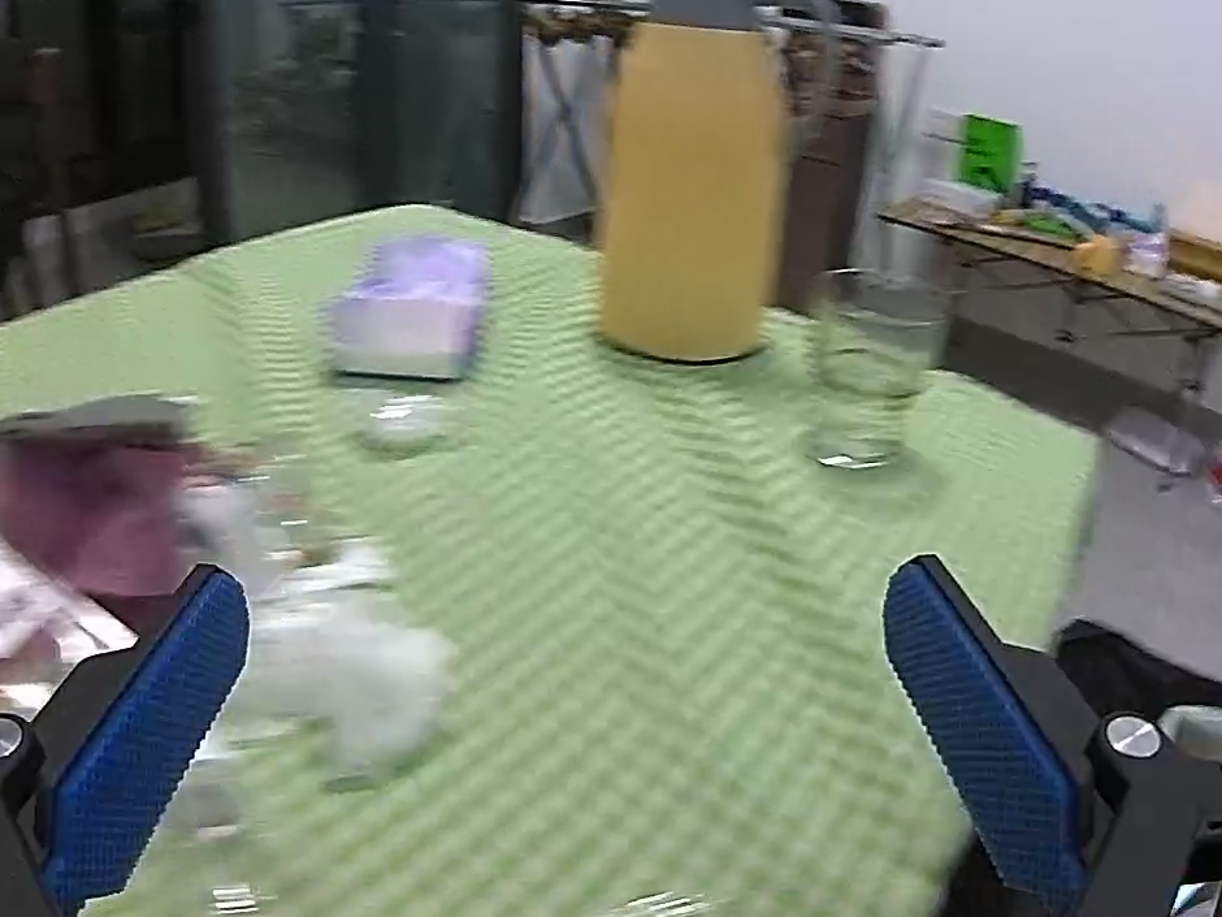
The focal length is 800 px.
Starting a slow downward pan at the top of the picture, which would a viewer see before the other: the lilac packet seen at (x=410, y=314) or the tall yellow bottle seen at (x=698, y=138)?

The tall yellow bottle.

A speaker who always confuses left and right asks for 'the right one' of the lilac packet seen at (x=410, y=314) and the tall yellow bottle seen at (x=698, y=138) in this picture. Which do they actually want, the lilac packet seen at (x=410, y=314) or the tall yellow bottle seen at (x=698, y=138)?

The lilac packet.

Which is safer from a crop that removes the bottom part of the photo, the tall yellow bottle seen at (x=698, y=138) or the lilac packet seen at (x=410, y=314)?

The tall yellow bottle.

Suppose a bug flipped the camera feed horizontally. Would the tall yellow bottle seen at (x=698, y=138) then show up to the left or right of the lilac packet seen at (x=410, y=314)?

Left.

